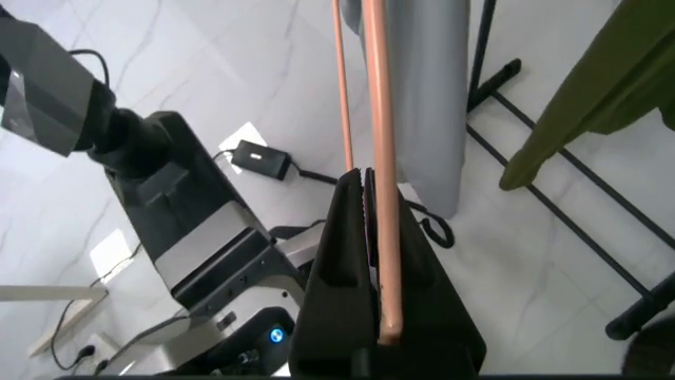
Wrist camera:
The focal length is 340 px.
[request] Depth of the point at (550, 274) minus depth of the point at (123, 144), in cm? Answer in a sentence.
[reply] The range offset of the point at (550, 274) beyond the point at (123, 144) is 49 cm.
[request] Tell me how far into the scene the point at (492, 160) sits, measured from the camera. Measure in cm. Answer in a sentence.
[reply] The z-distance from the camera to the point at (492, 160) is 106 cm.
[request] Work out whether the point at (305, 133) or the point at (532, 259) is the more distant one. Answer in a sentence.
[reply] Given the point at (305, 133) and the point at (532, 259), the farther one from the lens is the point at (305, 133).
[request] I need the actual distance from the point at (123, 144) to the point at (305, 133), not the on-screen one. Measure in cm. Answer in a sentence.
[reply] From the point at (123, 144) to the point at (305, 133) it is 83 cm.
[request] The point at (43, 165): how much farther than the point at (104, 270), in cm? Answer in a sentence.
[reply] The difference in camera distance, the point at (43, 165) minus the point at (104, 270), is 23 cm.
